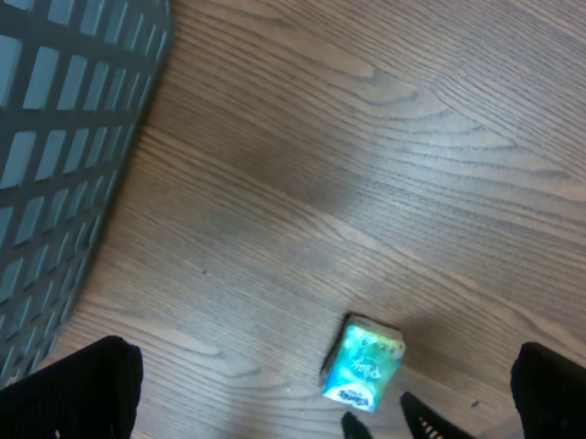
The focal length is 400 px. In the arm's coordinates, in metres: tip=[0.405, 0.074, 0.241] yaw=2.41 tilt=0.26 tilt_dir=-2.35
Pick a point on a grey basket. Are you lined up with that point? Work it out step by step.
Grey basket: pixel (45, 65)
Spot straight below the gripper: (319, 202)
Error right in the image ≈ -0.111 m
Error up in the image ≈ 0.082 m
Image right, in the arm's axes = (cos(yaw), sin(yaw)) = (cos(2.41), sin(2.41)) = (-0.744, 0.668)
Image up, in the arm's axes = (-sin(yaw), cos(yaw)) = (-0.668, -0.744)
Move = error right × image right + error up × image up = -0.111 × (-0.744, 0.668) + 0.082 × (-0.668, -0.744) = (0.028, -0.135) m
Target = tip + move = (0.405, 0.074) + (0.028, -0.135) = (0.433, -0.061) m
Distance to move = √(0.028² + (-0.135)²) = 0.138 m
Lined up (within 0.02 m)? 0.138 ≥ 0.02, so no
